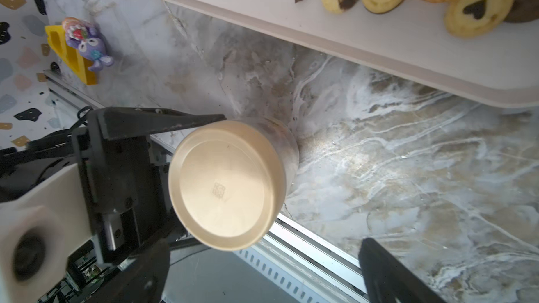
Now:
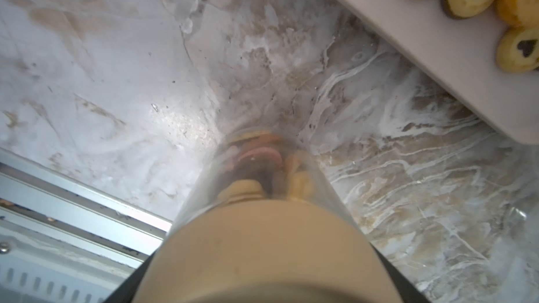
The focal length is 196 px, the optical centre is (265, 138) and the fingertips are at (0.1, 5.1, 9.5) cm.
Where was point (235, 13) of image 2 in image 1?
[238, 63]
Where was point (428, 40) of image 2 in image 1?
[364, 37]
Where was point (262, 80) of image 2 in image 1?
[259, 95]
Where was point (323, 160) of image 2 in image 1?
[309, 142]
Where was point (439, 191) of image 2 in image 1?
[433, 166]
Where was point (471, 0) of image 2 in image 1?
out of view
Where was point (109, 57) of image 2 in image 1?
[195, 99]
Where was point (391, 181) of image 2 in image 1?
[372, 157]
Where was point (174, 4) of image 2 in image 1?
[213, 67]
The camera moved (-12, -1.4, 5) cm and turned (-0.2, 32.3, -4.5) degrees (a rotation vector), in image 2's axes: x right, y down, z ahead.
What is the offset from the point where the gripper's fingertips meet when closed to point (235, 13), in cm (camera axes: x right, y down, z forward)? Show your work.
Match in image 1: (238, 63)
Lens distortion: small
With the camera's turn undone = (238, 63) rotated by (0.2, -32.3, 4.5) degrees = (109, 33)
Shift in x = 109 - 235 = -126 px
Pixels from centre = 109 - 265 = -156 px
Depth = (focal length × move right - pixels from centre × move ahead) / shift = (196 × (-12) - (-156) × 5) / (-126) = (-2352 - (-780)) / (-126) = -1572 / (-126) = 12.5 cm
Right of the camera ≈ -1.9 cm
Down from the camera ≈ -7.4 cm
Offset = (right, down, depth) - fingertips = (-1.9, -7.4, 12.5) - (0.1, 5.1, 9.5) = (-2.0, -12.5, 3.0) cm
If I closed now, would that point be between the fingertips? no
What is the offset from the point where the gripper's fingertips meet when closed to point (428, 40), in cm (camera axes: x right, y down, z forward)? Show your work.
Match in image 1: (364, 37)
Lens distortion: small
With the camera's turn undone = (364, 37) rotated by (0.2, -32.3, 4.5) degrees = (253, 51)
Shift in x = 253 - 428 = -175 px
Pixels from centre = 253 - 265 = -12 px
Depth = (focal length × move right - pixels from centre × move ahead) / shift = (196 × (-12) - (-12) × 5) / (-175) = (-2352 - (-60)) / (-175) = -2292 / (-175) = 13.1 cm
Right of the camera ≈ 11.0 cm
Down from the camera ≈ -6.1 cm
Offset = (right, down, depth) - fingertips = (11.0, -6.1, 13.1) - (0.1, 5.1, 9.5) = (10.9, -11.2, 3.6) cm
If I closed now, would that point be between the fingertips? no
